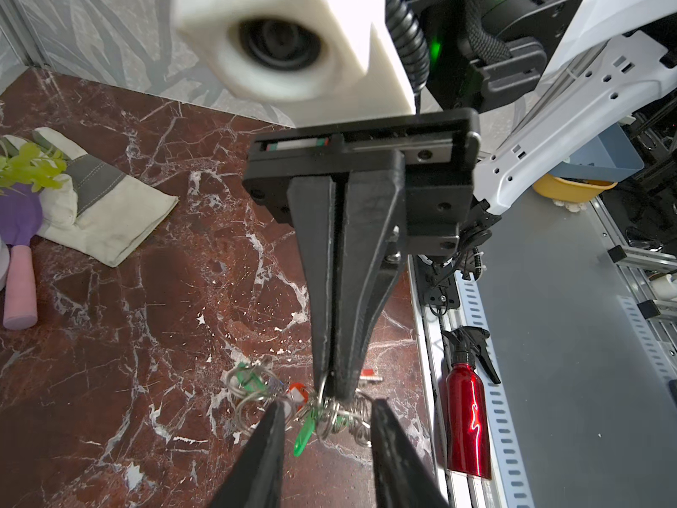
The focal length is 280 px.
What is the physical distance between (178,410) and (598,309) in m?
0.733

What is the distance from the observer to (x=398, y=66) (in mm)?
91

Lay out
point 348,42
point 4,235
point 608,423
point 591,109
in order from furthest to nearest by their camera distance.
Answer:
point 608,423 → point 4,235 → point 591,109 → point 348,42

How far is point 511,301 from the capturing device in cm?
52.2

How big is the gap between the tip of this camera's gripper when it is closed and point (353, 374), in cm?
1.8

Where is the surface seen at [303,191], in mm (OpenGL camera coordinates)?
(-14, 24, -115)

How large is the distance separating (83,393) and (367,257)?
0.373m

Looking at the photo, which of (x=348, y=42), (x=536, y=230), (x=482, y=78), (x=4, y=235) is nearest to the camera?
(x=348, y=42)

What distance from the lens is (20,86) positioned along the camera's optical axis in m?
0.469

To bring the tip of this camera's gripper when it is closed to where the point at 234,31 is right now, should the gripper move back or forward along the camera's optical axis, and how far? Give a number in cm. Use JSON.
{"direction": "back", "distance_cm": 3.5}

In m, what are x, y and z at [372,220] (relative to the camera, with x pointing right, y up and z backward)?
(0.013, 0.012, -0.106)

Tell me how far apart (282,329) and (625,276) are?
2.457ft

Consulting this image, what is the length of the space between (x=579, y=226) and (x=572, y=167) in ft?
0.497

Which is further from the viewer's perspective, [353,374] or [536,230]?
[536,230]

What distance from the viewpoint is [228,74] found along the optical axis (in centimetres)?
6.7

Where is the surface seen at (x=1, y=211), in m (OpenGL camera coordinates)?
(-0.401, 0.047, -0.325)

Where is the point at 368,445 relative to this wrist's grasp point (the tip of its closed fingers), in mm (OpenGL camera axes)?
(40, -168, -254)

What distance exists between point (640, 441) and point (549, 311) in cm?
20.5

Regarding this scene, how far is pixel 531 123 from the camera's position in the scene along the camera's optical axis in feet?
1.130

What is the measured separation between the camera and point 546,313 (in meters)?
0.529

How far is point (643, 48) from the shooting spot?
275 millimetres

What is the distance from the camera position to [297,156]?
0.122m

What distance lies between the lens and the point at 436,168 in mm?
124

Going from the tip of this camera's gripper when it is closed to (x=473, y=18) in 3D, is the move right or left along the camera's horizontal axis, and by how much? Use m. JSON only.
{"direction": "right", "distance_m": 0.075}

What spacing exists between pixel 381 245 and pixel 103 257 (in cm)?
41.9

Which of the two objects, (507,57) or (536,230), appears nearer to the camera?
(507,57)

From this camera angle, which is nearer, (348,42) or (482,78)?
(348,42)
